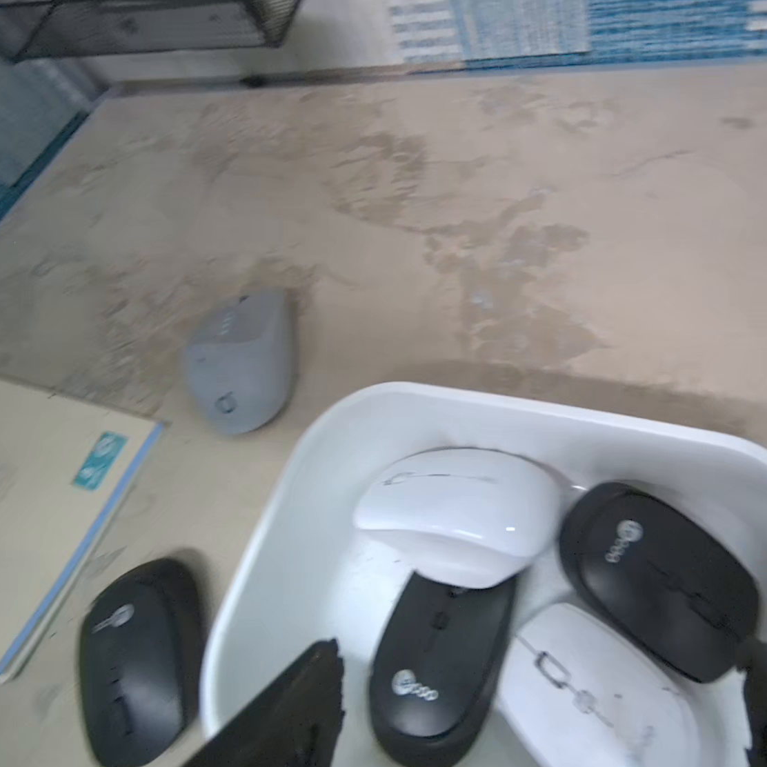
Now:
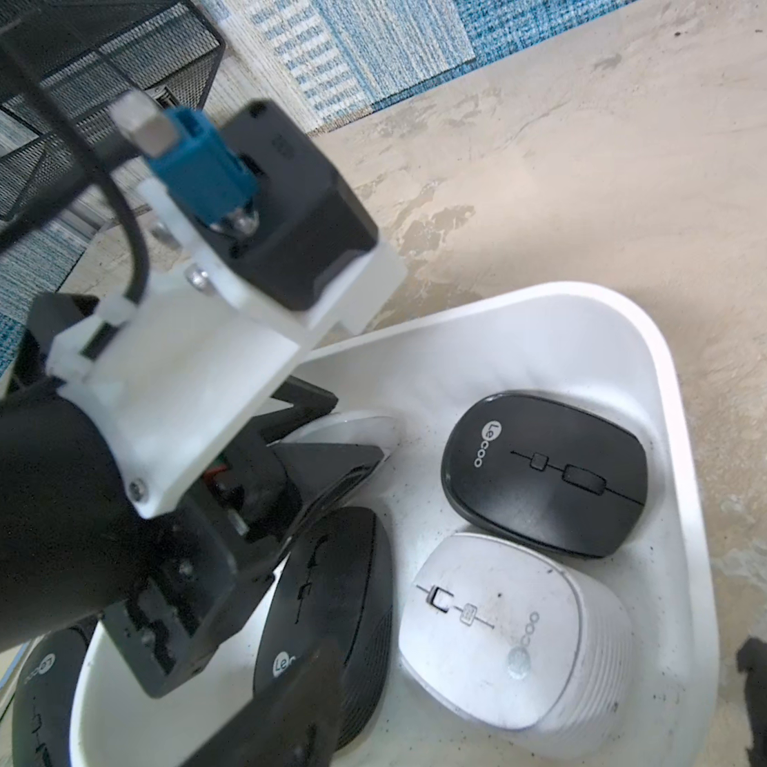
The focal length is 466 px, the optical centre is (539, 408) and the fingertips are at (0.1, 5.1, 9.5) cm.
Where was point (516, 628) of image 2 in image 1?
[632, 735]
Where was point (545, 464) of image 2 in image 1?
[677, 586]
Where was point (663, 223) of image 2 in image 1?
out of view
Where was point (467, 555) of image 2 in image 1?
[583, 637]
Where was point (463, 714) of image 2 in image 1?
out of view
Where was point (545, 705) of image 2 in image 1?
out of view
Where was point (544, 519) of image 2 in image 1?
[662, 632]
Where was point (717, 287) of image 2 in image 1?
out of view
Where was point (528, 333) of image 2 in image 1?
[682, 458]
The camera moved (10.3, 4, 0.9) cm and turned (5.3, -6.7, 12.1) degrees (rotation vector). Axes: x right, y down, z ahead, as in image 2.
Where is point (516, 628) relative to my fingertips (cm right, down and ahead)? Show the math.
Match in image 1: (632, 735)
Lens distortion: small
With the camera's turn undone = (632, 735) rotated by (-5.3, 6.7, -12.1) degrees = (780, 783)
Parallax in x = 780 - 516 = 264 px
Pixels from centre = 780 - 539 = 241 px
Depth = (focal length · move right - pixels from centre · move ahead) / parallax = (466 · 10.3 - 241 · 0.9) / 264 = (4799.8 - 216.9) / 264 = 4582.9 / 264 = 17.4 cm
Right of the camera ≈ -0.9 cm
Down from the camera ≈ 7.6 cm
Offset = (right, down, depth) - fingertips = (-0.9, 7.6, 17.4) - (0.1, 5.1, 9.5) = (-1.0, 2.5, 7.9) cm
Would closing now pinch that exact spot? no
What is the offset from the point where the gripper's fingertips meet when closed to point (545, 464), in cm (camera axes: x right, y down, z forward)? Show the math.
Match in image 1: (677, 586)
Lens distortion: small
With the camera's turn undone = (677, 586) rotated by (-5.3, 6.7, -12.1) degrees = (788, 605)
Parallax in x = 788 - 545 = 243 px
Pixels from centre = 788 - 539 = 249 px
Depth = (focal length · move right - pixels from centre · move ahead) / parallax = (466 · 10.3 - 249 · 0.9) / 243 = (4799.8 - 224.1) / 243 = 4575.7 / 243 = 18.8 cm
Right of the camera ≈ 0.3 cm
Down from the camera ≈ 2.1 cm
Offset = (right, down, depth) - fingertips = (0.3, 2.1, 18.8) - (0.1, 5.1, 9.5) = (0.2, -3.0, 9.3) cm
Would closing now pinch that exact spot? no
